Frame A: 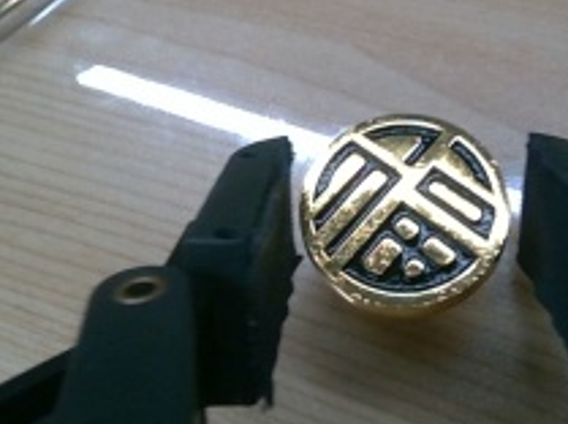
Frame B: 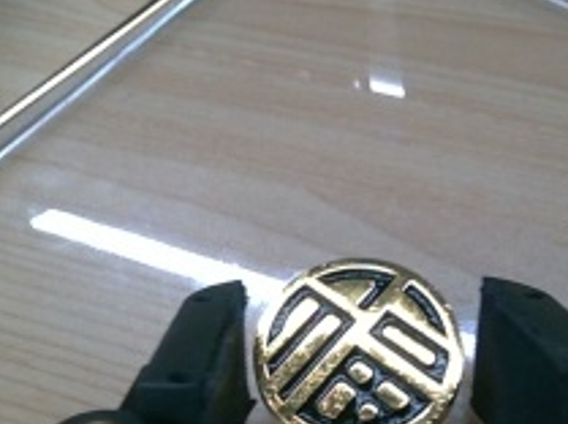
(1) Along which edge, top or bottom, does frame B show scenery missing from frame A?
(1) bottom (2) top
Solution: (2) top
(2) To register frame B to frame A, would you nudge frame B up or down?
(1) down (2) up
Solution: (2) up
